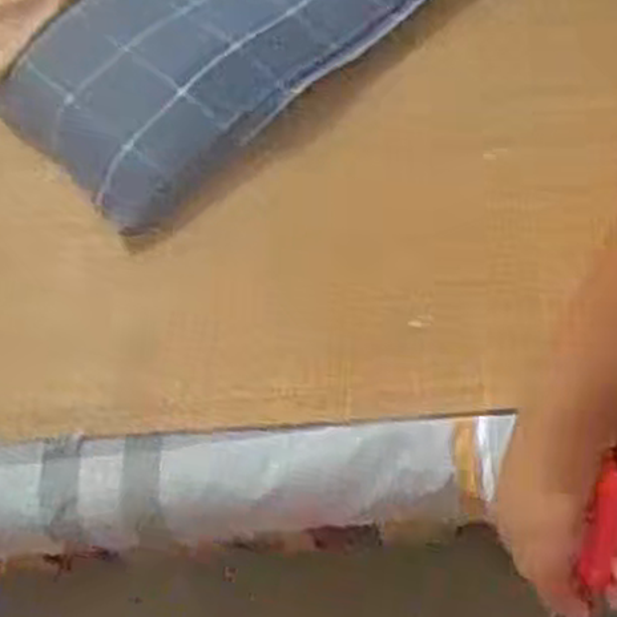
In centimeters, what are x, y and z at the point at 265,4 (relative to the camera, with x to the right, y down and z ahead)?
(-4.6, -31.8, 105.0)

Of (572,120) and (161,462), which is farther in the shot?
(572,120)

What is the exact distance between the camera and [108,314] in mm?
1013

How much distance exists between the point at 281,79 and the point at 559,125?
0.295 m

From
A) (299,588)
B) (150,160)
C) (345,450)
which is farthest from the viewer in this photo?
(299,588)

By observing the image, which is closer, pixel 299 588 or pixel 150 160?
pixel 150 160

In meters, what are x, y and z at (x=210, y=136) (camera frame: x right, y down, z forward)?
(-0.096, -0.169, 0.998)

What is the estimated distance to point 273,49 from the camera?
101.0 cm

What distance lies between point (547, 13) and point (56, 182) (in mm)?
556

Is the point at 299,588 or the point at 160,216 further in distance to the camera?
the point at 299,588

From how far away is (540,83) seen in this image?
104.6 centimetres

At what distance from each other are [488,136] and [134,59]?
37.2 centimetres

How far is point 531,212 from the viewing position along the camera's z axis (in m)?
1.013

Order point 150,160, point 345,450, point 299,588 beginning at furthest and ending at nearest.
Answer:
1. point 299,588
2. point 150,160
3. point 345,450

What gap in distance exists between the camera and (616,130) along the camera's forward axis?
1046 mm

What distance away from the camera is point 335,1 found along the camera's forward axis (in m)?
1.063

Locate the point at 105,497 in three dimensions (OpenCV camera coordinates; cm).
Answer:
(-17.1, 15.9, 90.3)

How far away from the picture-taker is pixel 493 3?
3.591 feet

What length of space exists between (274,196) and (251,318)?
0.413ft

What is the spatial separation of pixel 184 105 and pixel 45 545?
415 mm

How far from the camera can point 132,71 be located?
1007 mm

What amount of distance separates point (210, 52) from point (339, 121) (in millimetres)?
149

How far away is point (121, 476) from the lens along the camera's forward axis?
0.901m
